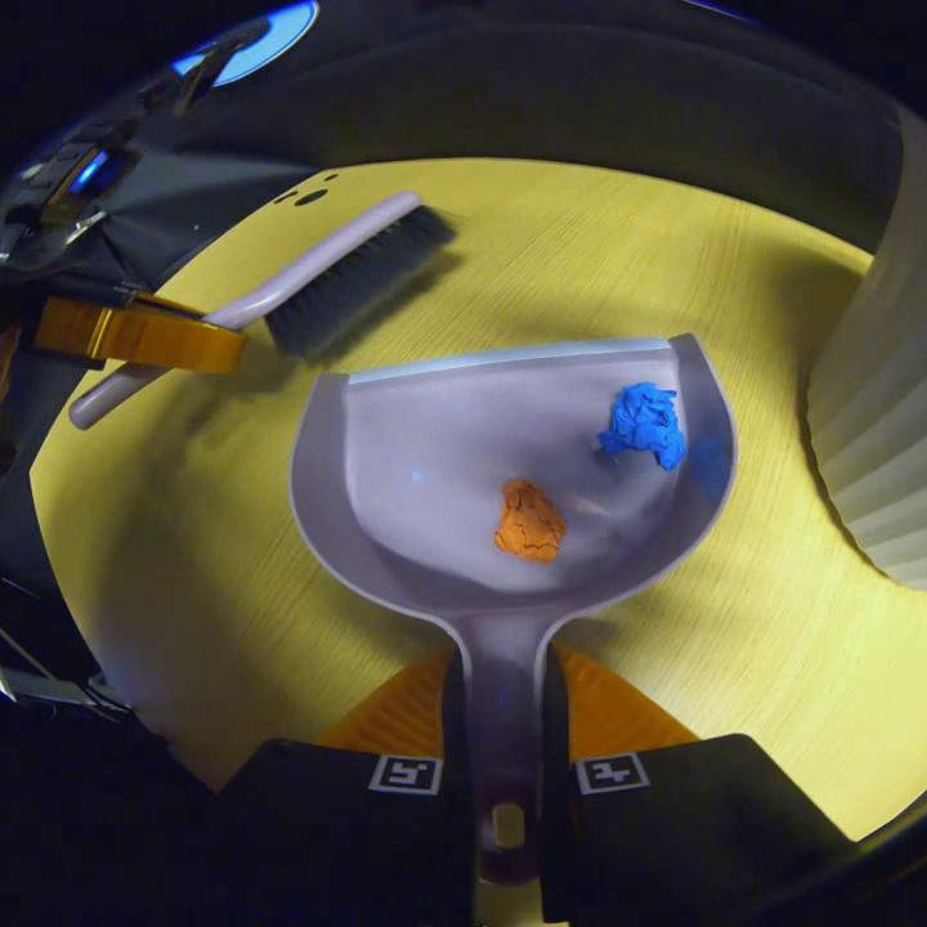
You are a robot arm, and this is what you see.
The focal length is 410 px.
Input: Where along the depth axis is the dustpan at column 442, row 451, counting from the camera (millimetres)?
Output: 187 mm
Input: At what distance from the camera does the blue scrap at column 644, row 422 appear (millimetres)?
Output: 171 mm
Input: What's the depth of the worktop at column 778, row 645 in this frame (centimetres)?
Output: 13.7 cm
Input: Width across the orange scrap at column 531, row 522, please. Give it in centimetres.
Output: 2.8 cm
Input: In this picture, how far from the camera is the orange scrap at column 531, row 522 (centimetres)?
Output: 17.1 cm
